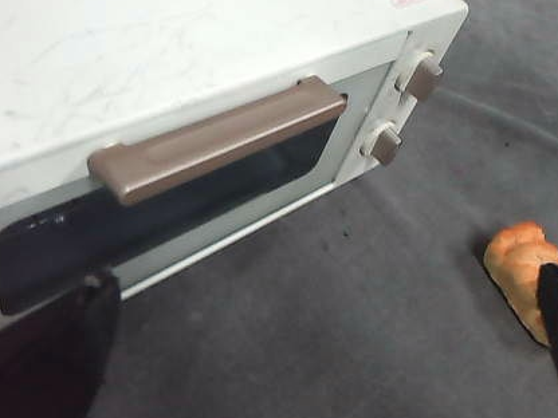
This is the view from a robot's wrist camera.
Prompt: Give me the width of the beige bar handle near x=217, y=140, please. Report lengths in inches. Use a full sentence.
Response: The beige bar handle near x=217, y=140 measures 1.0 in across.

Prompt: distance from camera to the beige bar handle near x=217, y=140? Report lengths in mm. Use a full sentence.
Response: The beige bar handle near x=217, y=140 appears at a camera distance of 285 mm.

